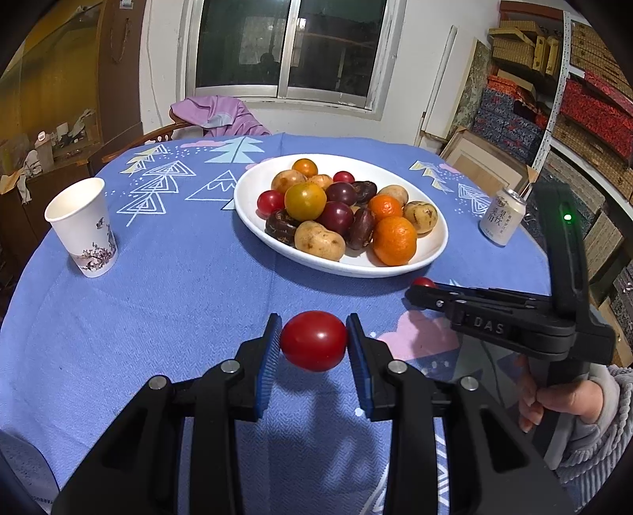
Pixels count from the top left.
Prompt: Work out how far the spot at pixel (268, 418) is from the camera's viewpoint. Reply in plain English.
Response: It's 13.0 centimeters away.

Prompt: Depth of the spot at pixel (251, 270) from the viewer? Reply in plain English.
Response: Somewhere near 21.9 centimeters.

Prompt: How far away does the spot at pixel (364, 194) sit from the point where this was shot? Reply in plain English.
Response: It's roughly 29.4 centimeters from the lens.

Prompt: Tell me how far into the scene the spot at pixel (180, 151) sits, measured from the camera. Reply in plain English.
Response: Roughly 39.9 centimeters.

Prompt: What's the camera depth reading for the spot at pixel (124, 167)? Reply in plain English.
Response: It's about 34.4 centimeters away.

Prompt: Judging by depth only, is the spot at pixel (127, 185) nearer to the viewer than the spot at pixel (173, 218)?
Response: No.

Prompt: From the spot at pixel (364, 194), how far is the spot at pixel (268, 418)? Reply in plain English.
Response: Just about 26.4 centimeters.

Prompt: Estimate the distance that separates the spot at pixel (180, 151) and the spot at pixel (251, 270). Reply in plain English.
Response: About 35.7 centimeters.

